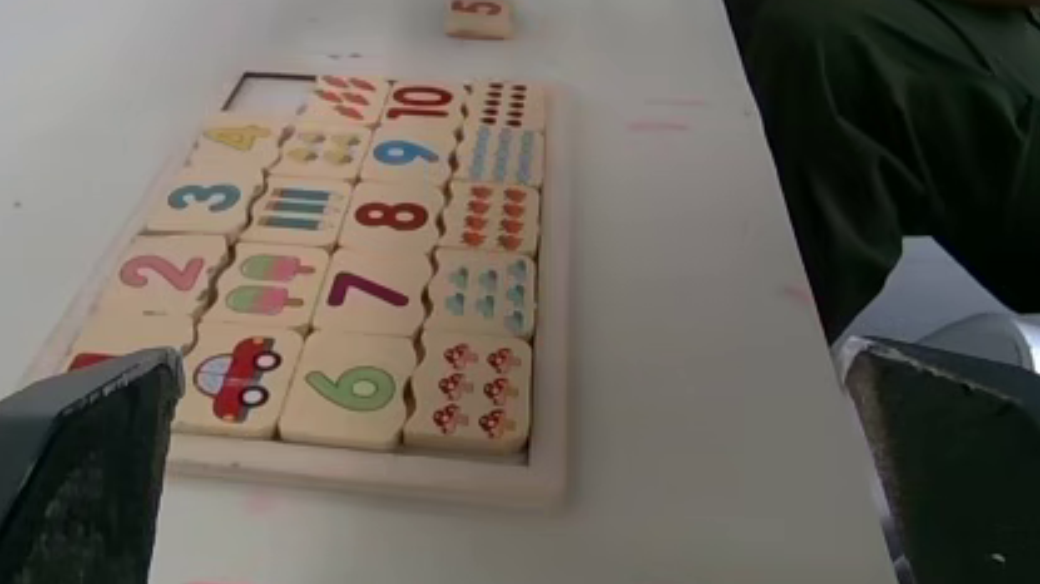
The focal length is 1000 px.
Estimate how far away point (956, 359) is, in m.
0.091
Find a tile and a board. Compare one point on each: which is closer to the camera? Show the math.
Tile: pixel (349, 394), depth ≈ 23.3 cm
Board: pixel (382, 312), depth ≈ 25.7 cm
Depths: 23.3 < 25.7
Closer: tile
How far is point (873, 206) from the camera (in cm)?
81.9
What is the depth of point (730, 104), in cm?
36.5
